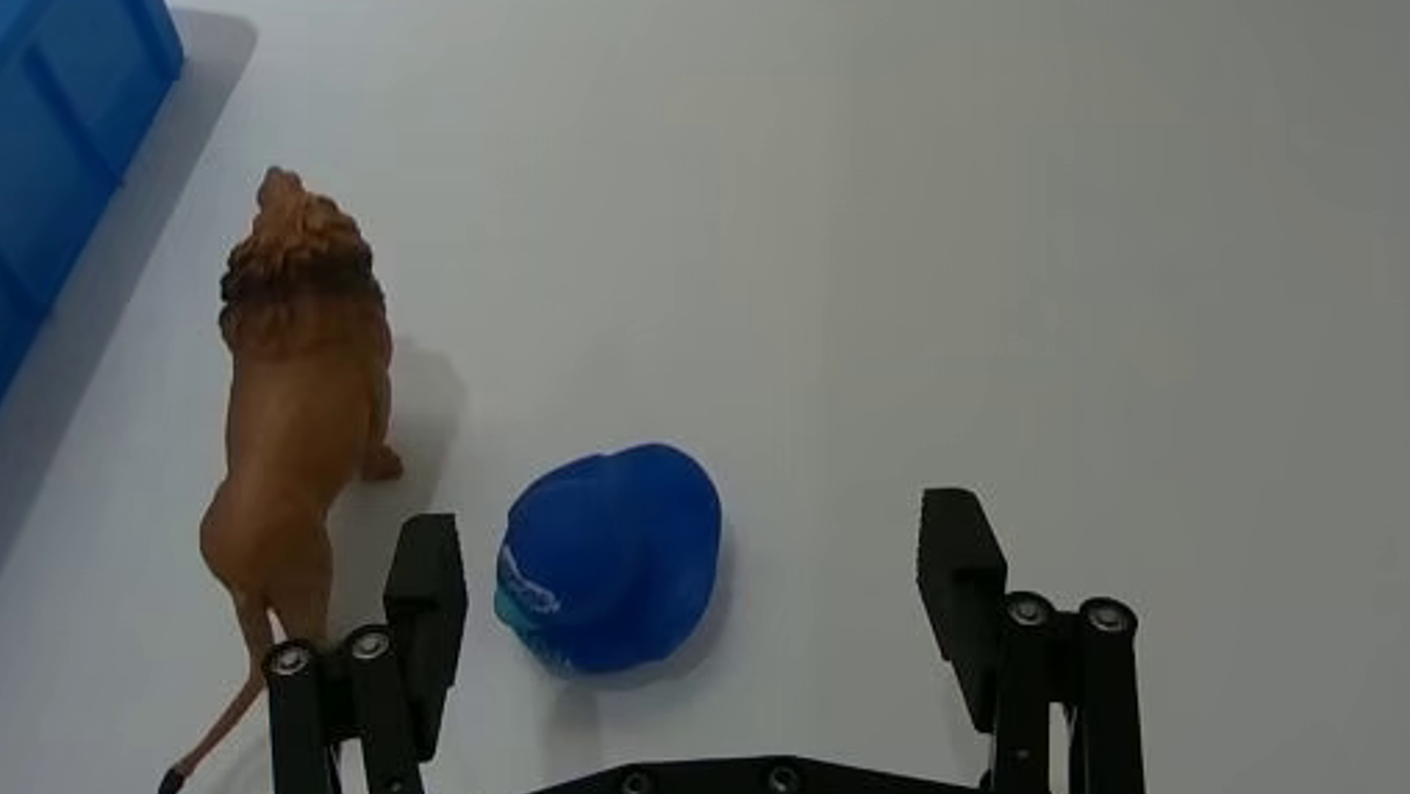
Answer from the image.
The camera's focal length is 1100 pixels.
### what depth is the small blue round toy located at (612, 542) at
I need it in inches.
It's 8.7 inches away.

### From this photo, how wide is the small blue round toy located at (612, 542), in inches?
Roughly 1.8 inches.

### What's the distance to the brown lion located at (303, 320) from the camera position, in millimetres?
It's roughly 220 millimetres from the lens.

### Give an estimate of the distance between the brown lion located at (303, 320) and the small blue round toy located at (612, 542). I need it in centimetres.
It comes to 7.7 centimetres.

